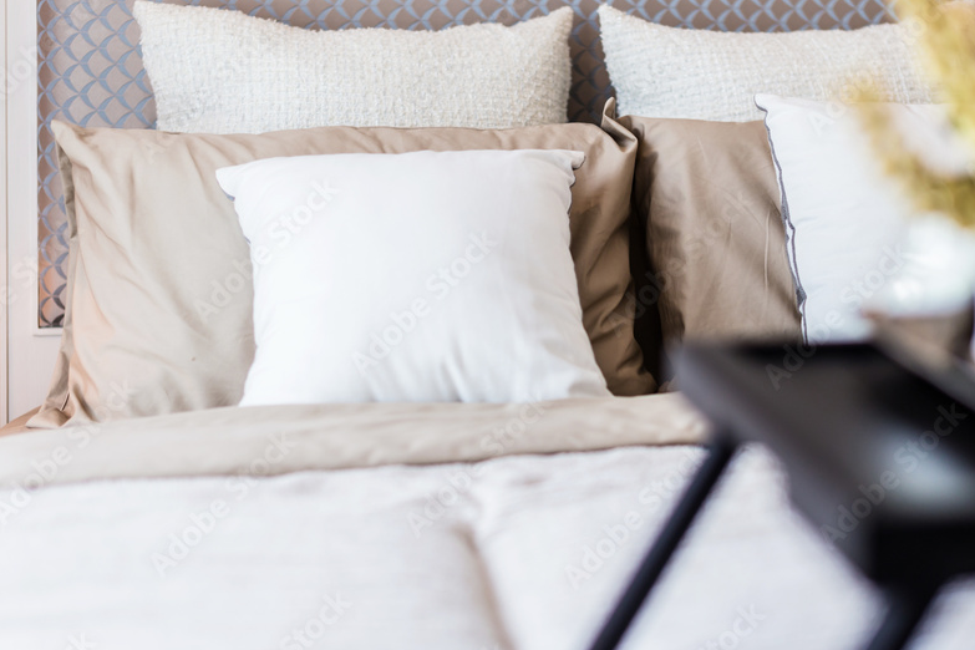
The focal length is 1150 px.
the beige pillow at (203, 264) depth value - 136 cm.
depth to the white textured pillow at (350, 72) - 154 cm.
direct distance the white textured pillow at (350, 72)–the beige pillow at (203, 264) - 35 cm.
bigger (the white textured pillow at (350, 72) or the beige pillow at (203, 264)) - The beige pillow.
